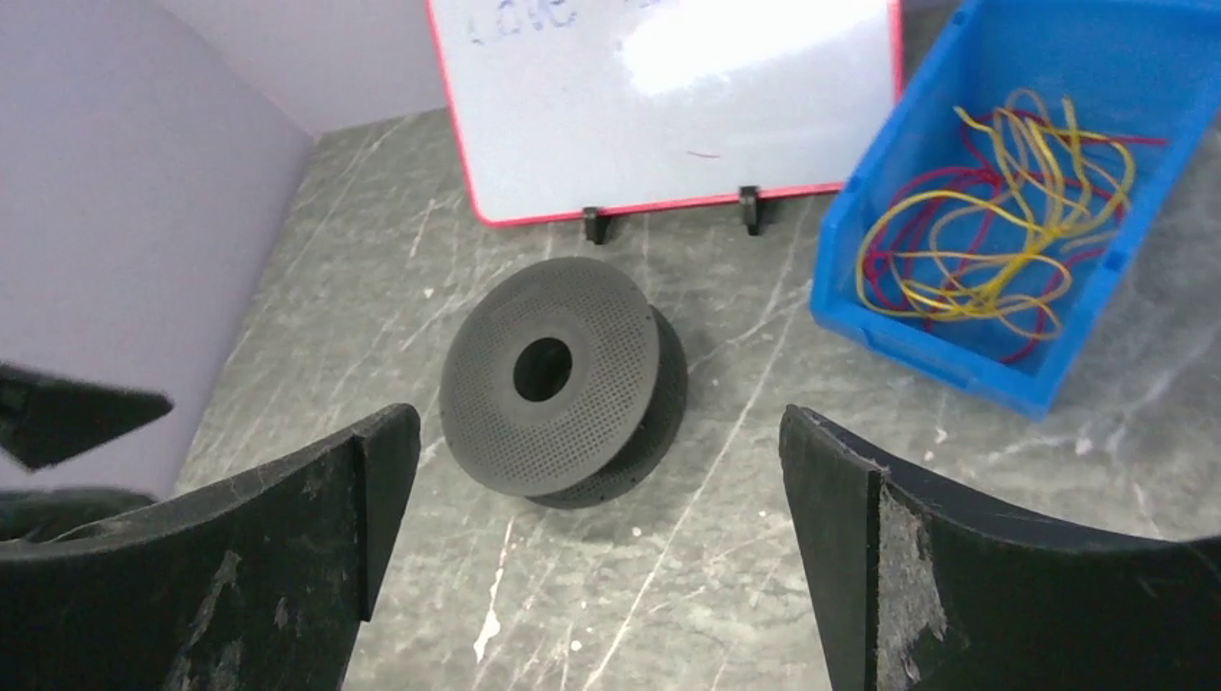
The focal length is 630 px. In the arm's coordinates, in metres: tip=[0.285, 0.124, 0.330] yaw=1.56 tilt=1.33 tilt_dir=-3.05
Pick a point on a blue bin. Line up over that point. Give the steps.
Blue bin: pixel (936, 354)
Where the gripper would land: (817, 559)
Offset right in the picture ≈ 0.095 m
Offset up in the picture ≈ 0.109 m
Picture right, in the arm's axes = (cos(yaw), sin(yaw)) = (cos(1.56), sin(1.56)) = (0.011, 1.000)
Picture up, in the arm's axes = (-sin(yaw), cos(yaw)) = (-1.000, 0.011)
Move = offset right × picture right + offset up × picture up = 0.095 × (0.011, 1.000) + 0.109 × (-1.000, 0.011) = (-0.108, 0.096) m
Target = tip + move = (0.285, 0.124) + (-0.108, 0.096) = (0.177, 0.220) m
Length of the move = √((-0.108)² + 0.096²) = 0.144 m
Lined up before the move (within 0.02 m)? 0.144 ≥ 0.02, so no
